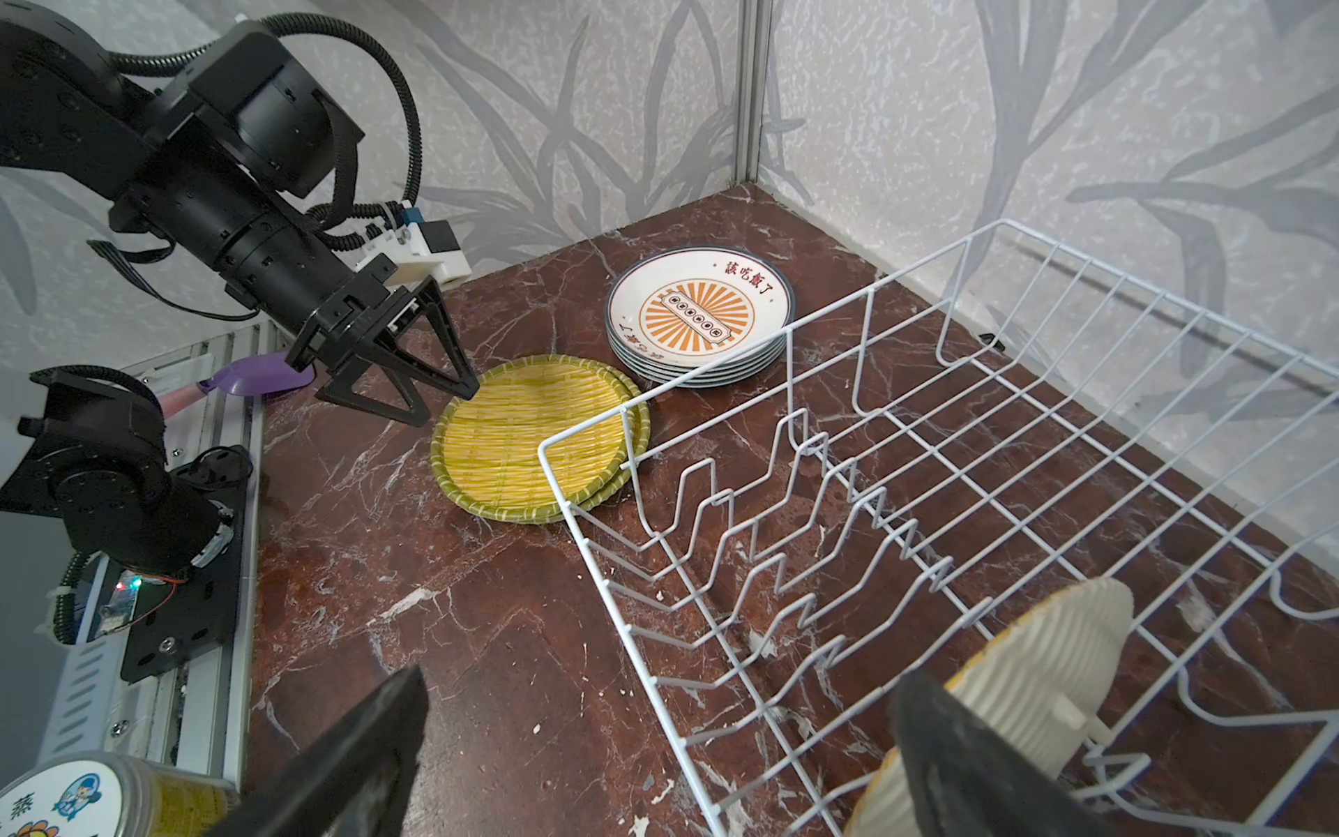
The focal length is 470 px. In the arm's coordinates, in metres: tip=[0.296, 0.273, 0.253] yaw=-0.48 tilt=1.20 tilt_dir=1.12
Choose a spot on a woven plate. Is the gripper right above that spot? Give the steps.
Woven plate: at (541, 393)
Going straight down, the gripper lands at: (685, 812)
Error right in the image ≈ -0.131 m
Error up in the image ≈ 0.304 m
Image right, in the arm's axes = (cos(yaw), sin(yaw)) = (cos(-0.48), sin(-0.48)) = (0.887, -0.462)
Image up, in the arm's axes = (-sin(yaw), cos(yaw)) = (0.462, 0.887)
Move = error right × image right + error up × image up = -0.131 × (0.887, -0.462) + 0.304 × (0.462, 0.887) = (0.024, 0.330) m
New position = tip + move = (0.296, 0.273) + (0.024, 0.330) = (0.320, 0.603) m
Length of the move = √(0.024² + 0.330²) = 0.331 m
Lined up (within 0.02 m)? 0.331 ≥ 0.02, so no
